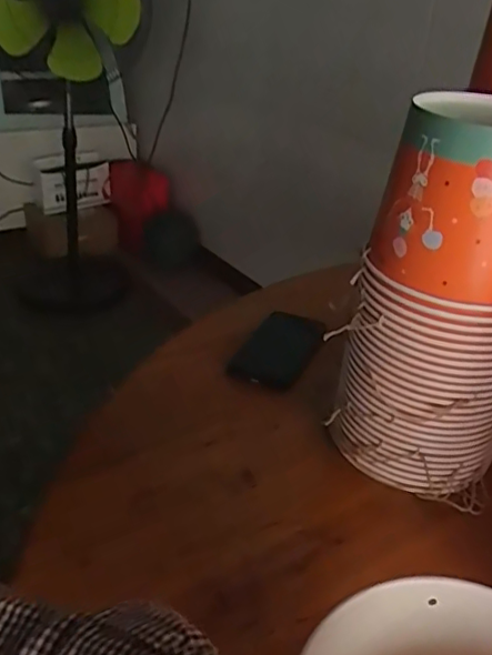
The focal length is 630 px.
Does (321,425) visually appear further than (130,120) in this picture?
No

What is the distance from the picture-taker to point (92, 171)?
272.3 centimetres

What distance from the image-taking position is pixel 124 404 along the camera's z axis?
678 millimetres

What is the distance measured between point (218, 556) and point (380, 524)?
0.482 feet

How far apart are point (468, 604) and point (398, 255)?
0.877ft

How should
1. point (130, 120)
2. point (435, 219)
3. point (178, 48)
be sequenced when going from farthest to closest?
point (130, 120)
point (178, 48)
point (435, 219)

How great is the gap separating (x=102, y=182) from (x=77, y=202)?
0.463 feet

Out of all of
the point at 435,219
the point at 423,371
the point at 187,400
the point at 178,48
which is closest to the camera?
the point at 435,219

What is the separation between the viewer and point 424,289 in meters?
0.494

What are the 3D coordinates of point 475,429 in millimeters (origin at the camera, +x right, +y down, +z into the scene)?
(204, 90, 550)

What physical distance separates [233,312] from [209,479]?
1.065 ft

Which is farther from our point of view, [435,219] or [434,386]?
[434,386]

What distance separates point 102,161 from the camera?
2730 mm

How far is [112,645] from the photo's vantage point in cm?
26.0

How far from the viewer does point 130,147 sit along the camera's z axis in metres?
2.742

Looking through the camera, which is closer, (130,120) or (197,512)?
(197,512)

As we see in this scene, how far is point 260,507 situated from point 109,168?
2409mm

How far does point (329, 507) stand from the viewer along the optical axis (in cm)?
56.2

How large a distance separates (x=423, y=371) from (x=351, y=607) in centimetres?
25.0

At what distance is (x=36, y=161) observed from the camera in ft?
8.637

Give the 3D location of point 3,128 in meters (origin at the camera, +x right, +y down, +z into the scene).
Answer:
(-0.983, -0.811, 2.610)

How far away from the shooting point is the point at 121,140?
2.644 meters

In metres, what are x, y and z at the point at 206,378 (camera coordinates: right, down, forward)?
(-0.046, 0.059, 0.738)
